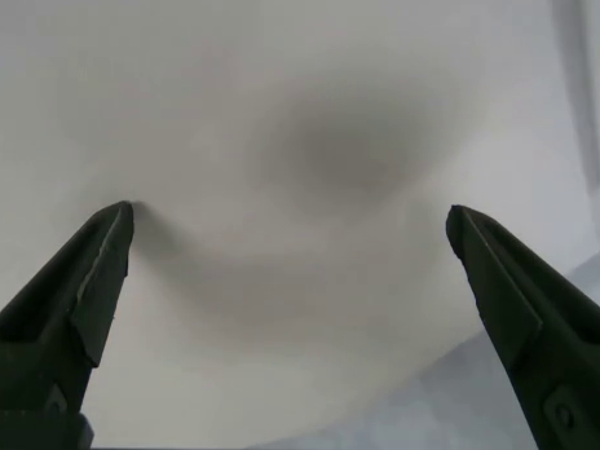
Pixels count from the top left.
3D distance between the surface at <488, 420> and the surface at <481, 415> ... 0.9 centimetres
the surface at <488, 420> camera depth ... 60.2 centimetres
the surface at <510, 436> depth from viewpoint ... 58.6 centimetres
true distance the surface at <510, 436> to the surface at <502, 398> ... 4.7 centimetres
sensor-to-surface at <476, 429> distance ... 60.8 centimetres
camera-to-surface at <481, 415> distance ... 60.8 centimetres
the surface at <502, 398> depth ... 59.7 centimetres
